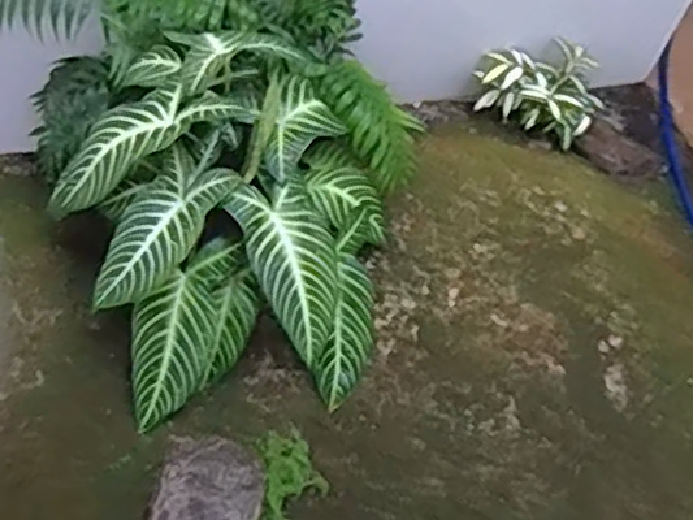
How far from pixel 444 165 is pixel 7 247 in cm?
89.2

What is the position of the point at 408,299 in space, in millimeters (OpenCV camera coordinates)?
(103, 69, 1458)

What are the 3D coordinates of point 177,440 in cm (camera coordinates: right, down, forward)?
(-29.5, 31.0, 136.9)

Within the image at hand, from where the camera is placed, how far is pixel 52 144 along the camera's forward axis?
4.951 ft

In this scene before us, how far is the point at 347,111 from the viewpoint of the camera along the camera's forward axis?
1.469 m

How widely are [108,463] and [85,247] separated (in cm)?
43.0

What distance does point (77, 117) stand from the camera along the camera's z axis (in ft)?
4.831

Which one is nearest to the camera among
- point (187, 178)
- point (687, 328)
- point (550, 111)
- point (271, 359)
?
point (187, 178)

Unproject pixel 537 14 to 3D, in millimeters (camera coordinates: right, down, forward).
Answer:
(409, -541, 1829)

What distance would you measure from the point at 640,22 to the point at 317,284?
1023 mm

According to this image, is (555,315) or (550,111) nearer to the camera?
(555,315)

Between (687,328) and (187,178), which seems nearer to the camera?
(187,178)

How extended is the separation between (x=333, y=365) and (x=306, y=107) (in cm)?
46.0

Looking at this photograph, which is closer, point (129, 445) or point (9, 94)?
point (129, 445)

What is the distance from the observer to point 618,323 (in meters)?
1.501

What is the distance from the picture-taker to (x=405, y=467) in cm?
137.4

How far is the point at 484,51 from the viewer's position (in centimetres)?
187.5

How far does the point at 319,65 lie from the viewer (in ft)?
5.052

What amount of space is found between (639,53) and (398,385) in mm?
1049

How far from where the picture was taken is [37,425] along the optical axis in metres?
1.312

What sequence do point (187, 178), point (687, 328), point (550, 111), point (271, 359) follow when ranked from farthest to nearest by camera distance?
point (550, 111) > point (687, 328) > point (271, 359) > point (187, 178)

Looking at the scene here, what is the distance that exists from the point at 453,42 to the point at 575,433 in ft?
2.954

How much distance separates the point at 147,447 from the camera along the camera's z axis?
135.9cm
